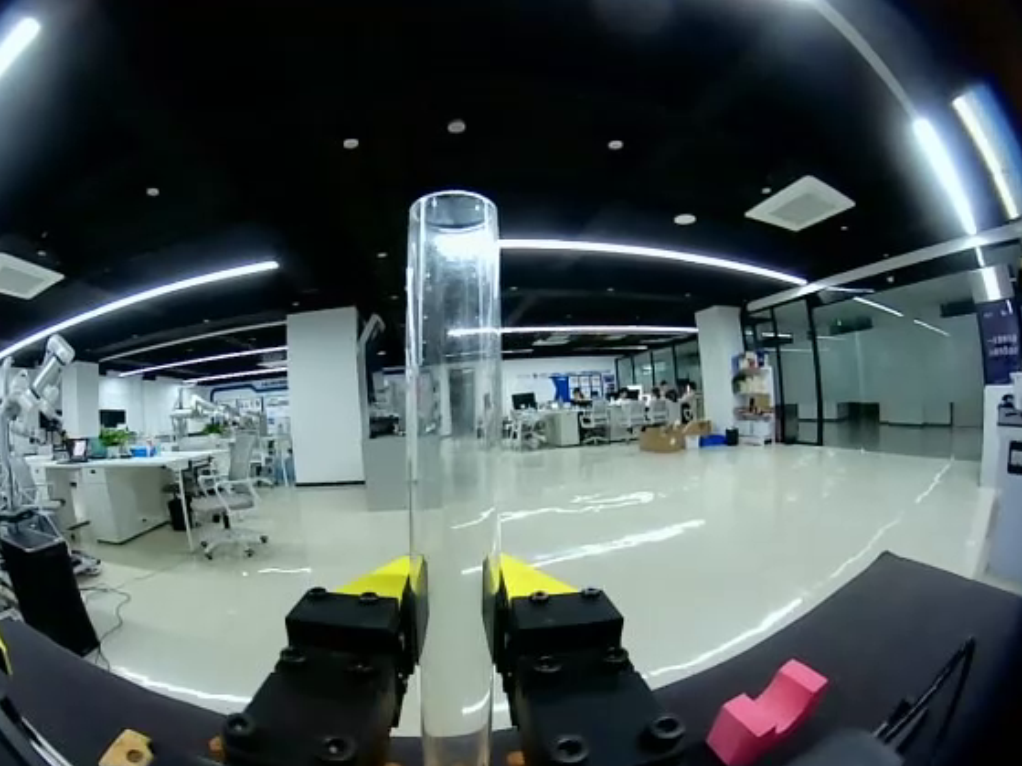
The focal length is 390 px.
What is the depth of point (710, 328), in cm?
512.6
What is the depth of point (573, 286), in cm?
471.6
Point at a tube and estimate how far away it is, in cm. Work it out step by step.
Pixel: (450, 326)
Opposite edges: (410, 511), (498, 511)
Size in the image = 498 - 410 = 88 px
Actual size ≈ 2.2 cm
Depth = focal length × actual size / size in the image = 390 × 2.2 / 88 = 9.8 cm
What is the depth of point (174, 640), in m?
1.197
